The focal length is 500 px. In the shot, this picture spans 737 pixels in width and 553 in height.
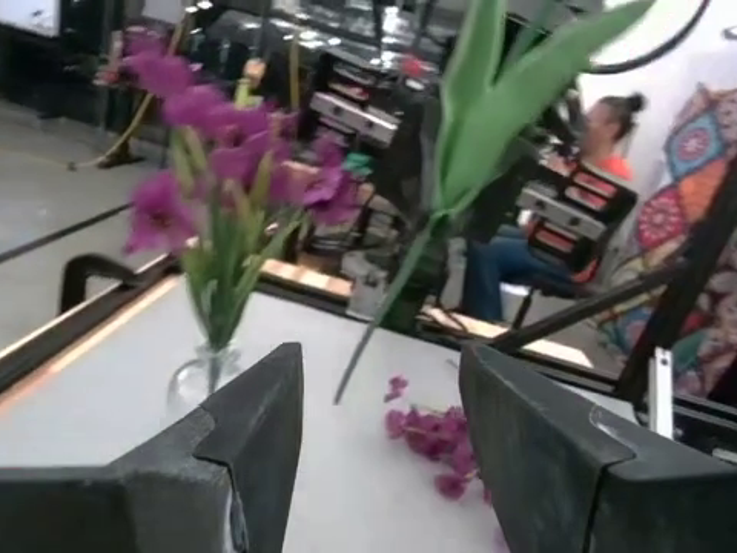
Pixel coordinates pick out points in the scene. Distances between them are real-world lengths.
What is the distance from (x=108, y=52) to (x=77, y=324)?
4.502 metres

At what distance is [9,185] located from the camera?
3207mm

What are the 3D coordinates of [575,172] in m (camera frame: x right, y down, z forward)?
(0.109, -0.055, 0.272)

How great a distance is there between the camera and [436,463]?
518 mm

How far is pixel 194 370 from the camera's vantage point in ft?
1.194

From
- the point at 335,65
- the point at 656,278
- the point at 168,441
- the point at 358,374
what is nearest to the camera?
the point at 168,441

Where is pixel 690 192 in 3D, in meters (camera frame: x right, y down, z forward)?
(2.017, -0.526, 3.248)

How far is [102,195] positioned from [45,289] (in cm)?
154.4

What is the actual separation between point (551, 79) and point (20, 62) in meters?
5.485

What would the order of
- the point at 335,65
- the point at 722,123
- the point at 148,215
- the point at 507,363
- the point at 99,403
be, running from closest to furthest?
1. the point at 507,363
2. the point at 148,215
3. the point at 335,65
4. the point at 99,403
5. the point at 722,123

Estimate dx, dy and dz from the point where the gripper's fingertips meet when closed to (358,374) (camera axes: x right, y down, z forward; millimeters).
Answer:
(-17, 104, 523)

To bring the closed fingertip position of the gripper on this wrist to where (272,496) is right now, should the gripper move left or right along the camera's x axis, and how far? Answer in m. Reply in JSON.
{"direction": "left", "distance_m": 0.018}

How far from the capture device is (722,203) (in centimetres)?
69.4

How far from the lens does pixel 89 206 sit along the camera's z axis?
3.303 m

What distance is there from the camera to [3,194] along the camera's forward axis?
304.1cm

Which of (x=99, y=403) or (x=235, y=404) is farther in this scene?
(x=99, y=403)

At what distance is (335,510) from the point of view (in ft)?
1.378

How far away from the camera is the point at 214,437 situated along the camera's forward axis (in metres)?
0.064

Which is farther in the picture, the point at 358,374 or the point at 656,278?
the point at 656,278

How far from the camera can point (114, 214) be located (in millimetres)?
3321

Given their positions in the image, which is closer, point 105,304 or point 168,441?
point 168,441

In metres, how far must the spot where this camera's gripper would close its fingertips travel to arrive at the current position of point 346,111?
0.204

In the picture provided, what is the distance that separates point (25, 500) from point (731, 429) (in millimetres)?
976

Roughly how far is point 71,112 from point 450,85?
528.0 cm

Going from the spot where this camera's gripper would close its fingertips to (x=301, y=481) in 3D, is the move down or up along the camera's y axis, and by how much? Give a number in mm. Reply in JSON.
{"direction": "down", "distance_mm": 162}

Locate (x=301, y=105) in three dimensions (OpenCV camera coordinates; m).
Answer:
(-0.040, -0.101, 0.293)

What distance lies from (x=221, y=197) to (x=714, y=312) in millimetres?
3344
